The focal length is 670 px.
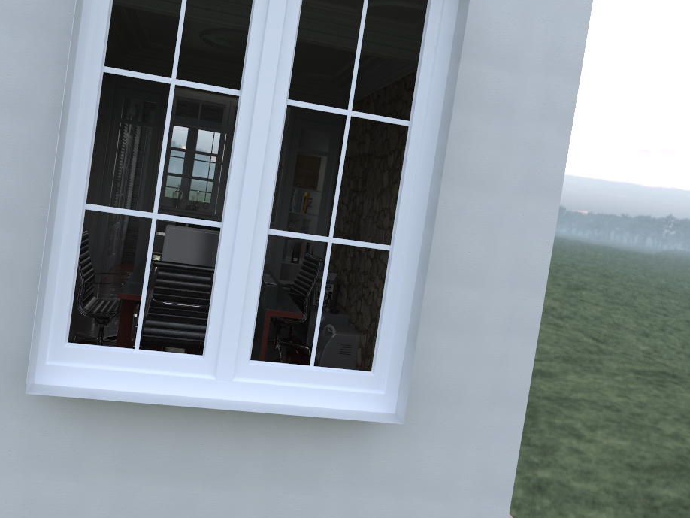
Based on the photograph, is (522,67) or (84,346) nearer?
(84,346)

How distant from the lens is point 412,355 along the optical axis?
2845mm

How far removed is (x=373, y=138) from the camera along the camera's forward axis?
22.4 ft

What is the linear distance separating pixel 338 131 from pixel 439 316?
5.67 m

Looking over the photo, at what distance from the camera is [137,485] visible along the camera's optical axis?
9.51ft

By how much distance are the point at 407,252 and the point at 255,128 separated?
836 millimetres

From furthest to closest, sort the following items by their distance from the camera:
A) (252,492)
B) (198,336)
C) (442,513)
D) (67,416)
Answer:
(198,336) > (442,513) > (252,492) > (67,416)

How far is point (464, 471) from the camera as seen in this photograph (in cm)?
322

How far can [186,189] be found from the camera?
27.8 ft

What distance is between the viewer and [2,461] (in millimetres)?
2771

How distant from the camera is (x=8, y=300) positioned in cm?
270

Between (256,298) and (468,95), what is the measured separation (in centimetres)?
132

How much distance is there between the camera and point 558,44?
308 centimetres

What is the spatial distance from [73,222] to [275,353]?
418cm

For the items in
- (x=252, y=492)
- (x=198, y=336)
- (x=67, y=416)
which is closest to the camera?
(x=67, y=416)

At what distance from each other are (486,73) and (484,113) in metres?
0.18

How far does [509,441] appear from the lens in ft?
10.7

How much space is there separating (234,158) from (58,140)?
0.67 metres

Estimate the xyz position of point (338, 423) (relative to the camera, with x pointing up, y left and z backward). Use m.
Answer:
(-0.75, 0.03, -3.06)

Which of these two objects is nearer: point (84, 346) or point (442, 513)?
point (84, 346)

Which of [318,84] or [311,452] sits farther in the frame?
[318,84]

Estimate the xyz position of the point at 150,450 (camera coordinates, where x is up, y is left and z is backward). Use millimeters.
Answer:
(-825, 838, -2895)

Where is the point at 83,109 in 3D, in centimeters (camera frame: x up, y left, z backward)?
(58, 102, -257)
